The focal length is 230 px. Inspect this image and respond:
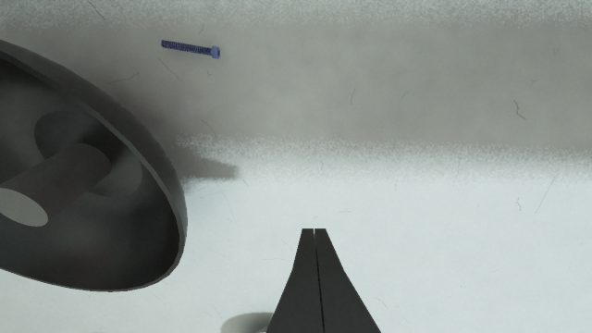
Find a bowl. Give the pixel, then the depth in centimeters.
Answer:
(114, 213), 19.8 centimeters

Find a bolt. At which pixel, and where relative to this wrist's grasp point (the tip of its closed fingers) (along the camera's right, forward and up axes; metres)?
(191, 48), offset (-0.066, -0.005, 0.103)

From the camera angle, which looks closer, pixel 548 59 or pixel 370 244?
pixel 548 59

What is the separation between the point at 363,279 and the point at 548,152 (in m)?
0.185

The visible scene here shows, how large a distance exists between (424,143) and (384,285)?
17.1 cm

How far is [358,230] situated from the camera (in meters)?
0.203

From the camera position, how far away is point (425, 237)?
0.664 feet

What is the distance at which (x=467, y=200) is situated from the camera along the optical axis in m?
0.177

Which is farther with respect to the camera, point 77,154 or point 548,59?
point 77,154

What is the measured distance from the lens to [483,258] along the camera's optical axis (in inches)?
8.41

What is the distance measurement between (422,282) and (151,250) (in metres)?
0.260

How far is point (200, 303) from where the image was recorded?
11.53 inches

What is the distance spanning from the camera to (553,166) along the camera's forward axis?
15.7 cm

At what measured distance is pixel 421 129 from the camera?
0.148 meters

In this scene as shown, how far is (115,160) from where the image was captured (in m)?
0.171

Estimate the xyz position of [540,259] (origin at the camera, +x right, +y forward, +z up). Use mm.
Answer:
(223, 210, -85)

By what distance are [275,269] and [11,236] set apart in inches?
8.45

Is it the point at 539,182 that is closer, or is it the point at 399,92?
the point at 399,92

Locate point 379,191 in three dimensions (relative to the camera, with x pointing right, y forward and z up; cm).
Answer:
(6.5, 17.7, -1.9)
